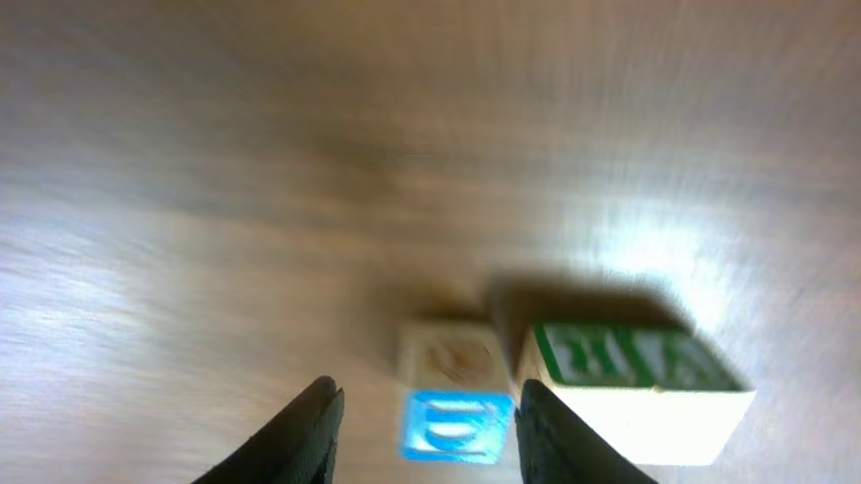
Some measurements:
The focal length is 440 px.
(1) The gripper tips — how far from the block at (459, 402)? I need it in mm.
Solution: roughly 22 millimetres
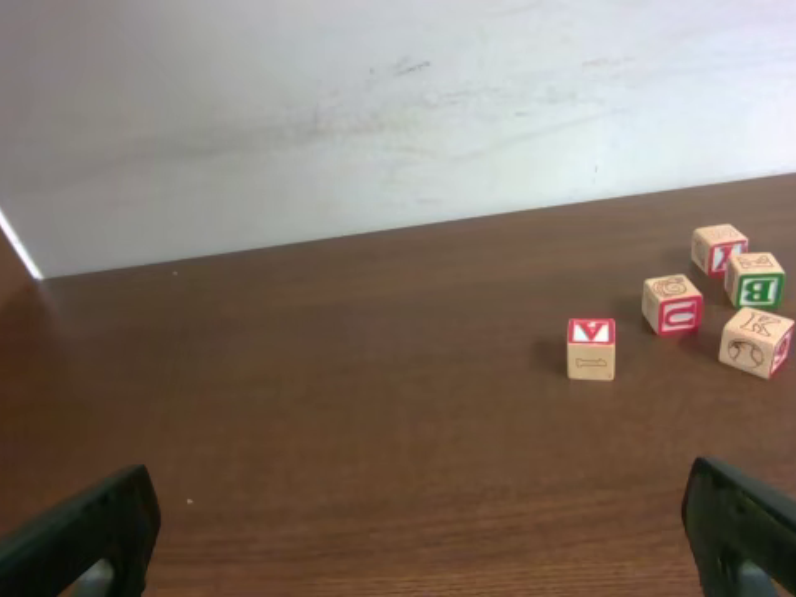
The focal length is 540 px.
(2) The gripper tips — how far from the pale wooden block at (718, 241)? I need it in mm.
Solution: roughly 422 millimetres
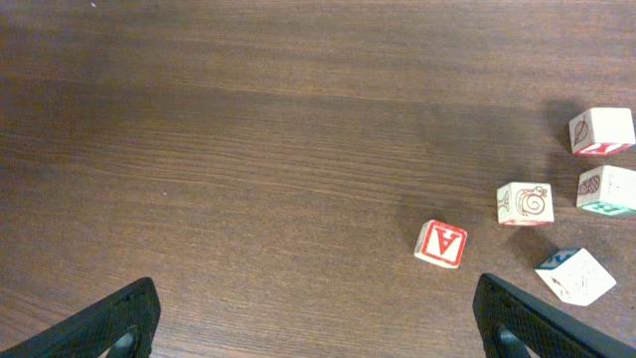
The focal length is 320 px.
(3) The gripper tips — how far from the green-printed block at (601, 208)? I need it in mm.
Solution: roughly 292 millimetres
